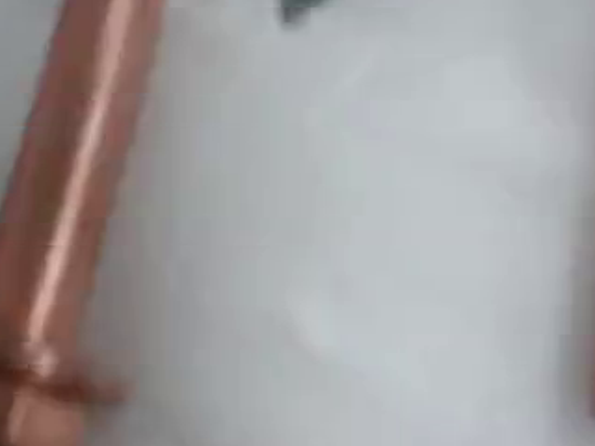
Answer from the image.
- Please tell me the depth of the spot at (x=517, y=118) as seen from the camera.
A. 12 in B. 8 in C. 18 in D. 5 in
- D.
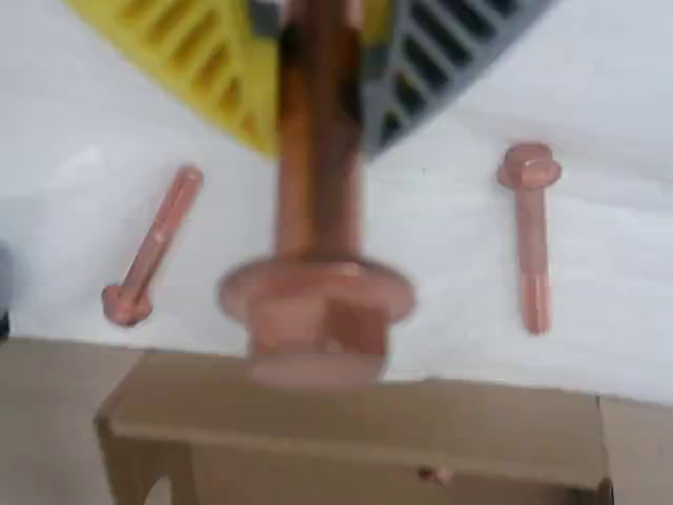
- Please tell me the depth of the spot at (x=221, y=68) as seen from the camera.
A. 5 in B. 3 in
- B.
